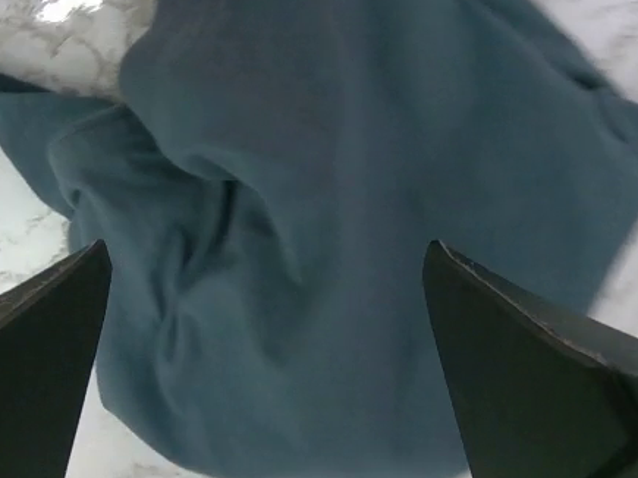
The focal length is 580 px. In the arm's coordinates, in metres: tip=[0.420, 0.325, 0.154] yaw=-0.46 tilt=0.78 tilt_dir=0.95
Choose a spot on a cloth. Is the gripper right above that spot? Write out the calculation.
Cloth: pixel (349, 94)
Going straight down, the gripper lands at: (228, 202)
Gap right in the image: about 0.053 m
Gap up in the image: about 0.045 m
Image right, in the arm's axes = (cos(yaw), sin(yaw)) = (cos(-0.46), sin(-0.46)) = (0.896, -0.444)
Image up, in the arm's axes = (-sin(yaw), cos(yaw)) = (0.444, 0.896)
Move = gap right * image right + gap up * image up = 0.053 * (0.896, -0.444) + 0.045 * (0.444, 0.896) = (0.067, 0.017) m
Goal = tip + move = (0.420, 0.325) + (0.067, 0.017) = (0.487, 0.342) m
Length of the move = sqrt(0.067^2 + 0.017^2) = 0.069 m
Lined up (within 0.02 m)? 0.069 >= 0.02, so no
